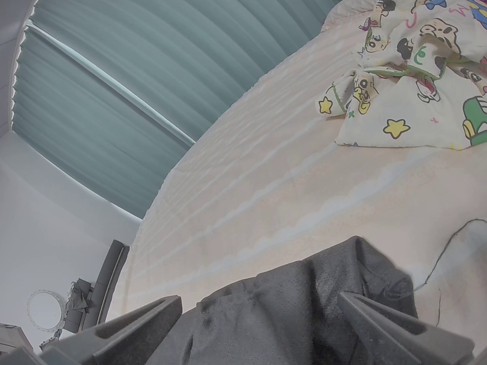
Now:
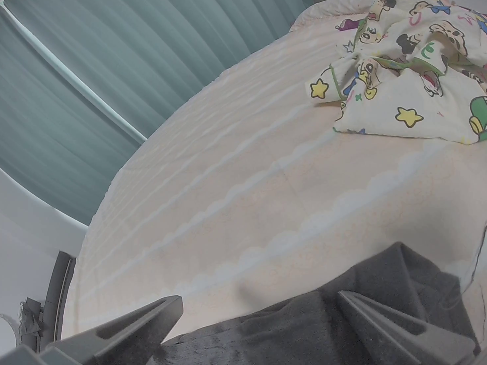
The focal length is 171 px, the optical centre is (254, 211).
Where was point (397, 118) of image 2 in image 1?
[384, 130]
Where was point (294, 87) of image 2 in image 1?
[315, 99]
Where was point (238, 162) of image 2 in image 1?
[263, 170]
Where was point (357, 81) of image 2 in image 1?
[352, 98]
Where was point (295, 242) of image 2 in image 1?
[291, 235]
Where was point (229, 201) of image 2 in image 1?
[253, 202]
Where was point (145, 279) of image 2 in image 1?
[188, 260]
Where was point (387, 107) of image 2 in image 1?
[376, 121]
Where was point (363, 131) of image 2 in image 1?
[356, 144]
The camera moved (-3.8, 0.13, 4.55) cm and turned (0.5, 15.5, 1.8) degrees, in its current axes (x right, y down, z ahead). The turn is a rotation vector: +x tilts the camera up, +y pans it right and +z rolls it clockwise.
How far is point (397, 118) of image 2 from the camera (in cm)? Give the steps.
Same point in image 1: (384, 130)
Lens distortion: too large to triangulate
Depth: about 10.3 cm
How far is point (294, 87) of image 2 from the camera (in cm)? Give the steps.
Same point in image 1: (315, 99)
Lens distortion: too large to triangulate
Depth: about 23.9 cm
